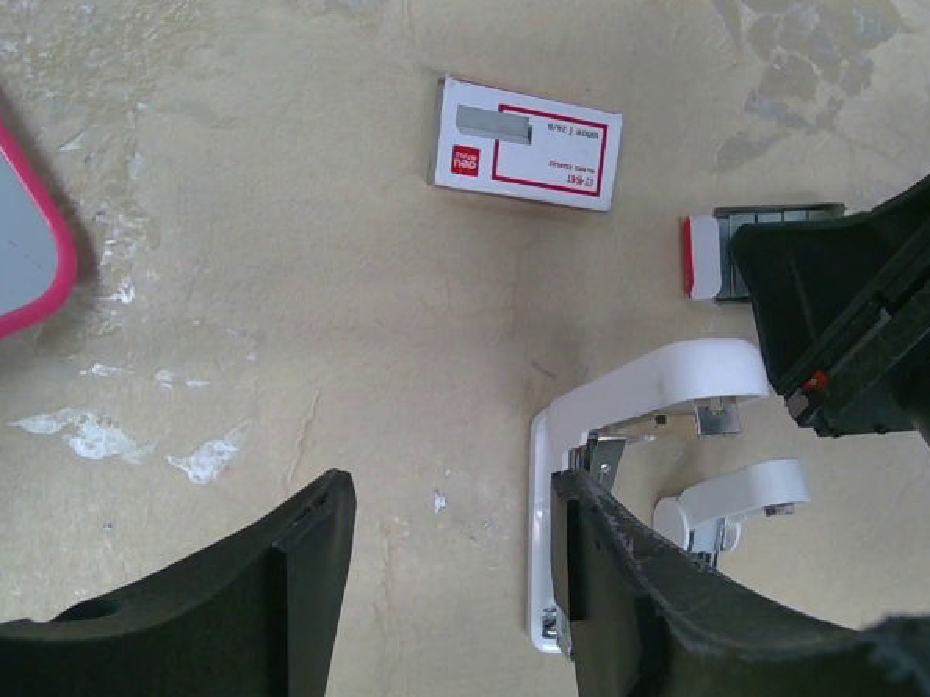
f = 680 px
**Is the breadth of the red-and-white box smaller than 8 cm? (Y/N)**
Y.

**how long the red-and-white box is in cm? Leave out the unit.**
6.7

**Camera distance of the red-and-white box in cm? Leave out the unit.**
24.3

